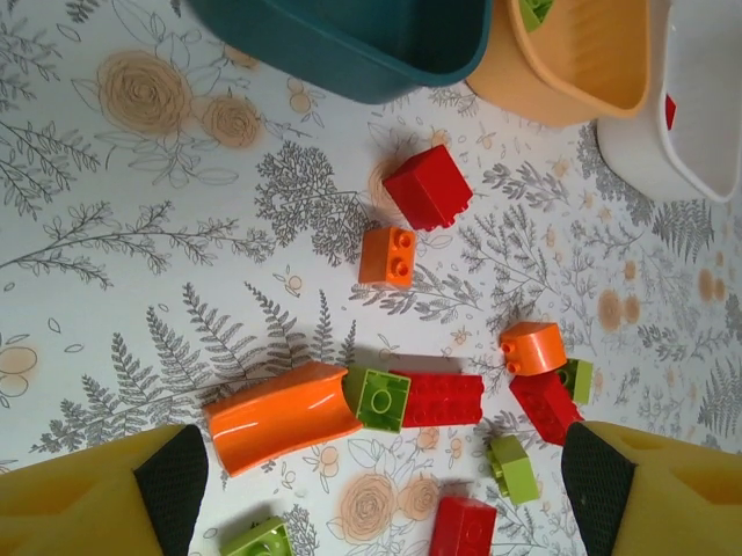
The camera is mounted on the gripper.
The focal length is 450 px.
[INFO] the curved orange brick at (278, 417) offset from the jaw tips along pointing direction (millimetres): 97
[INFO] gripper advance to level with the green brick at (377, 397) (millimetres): 132
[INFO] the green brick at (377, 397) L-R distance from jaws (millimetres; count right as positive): -1
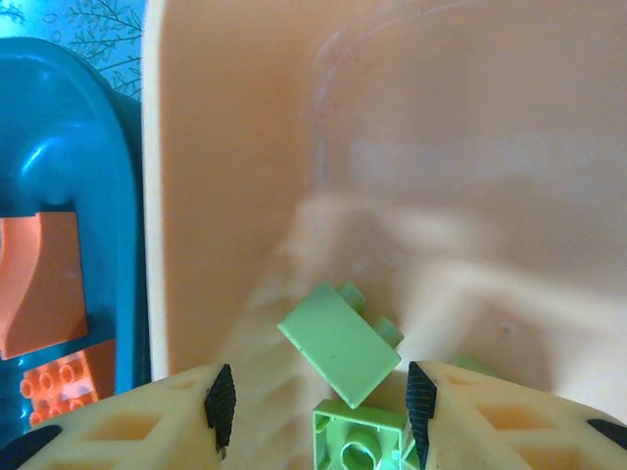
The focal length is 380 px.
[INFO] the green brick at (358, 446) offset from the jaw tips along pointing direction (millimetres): 17
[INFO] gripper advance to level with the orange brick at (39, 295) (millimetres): 78
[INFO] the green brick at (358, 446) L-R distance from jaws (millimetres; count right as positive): 13
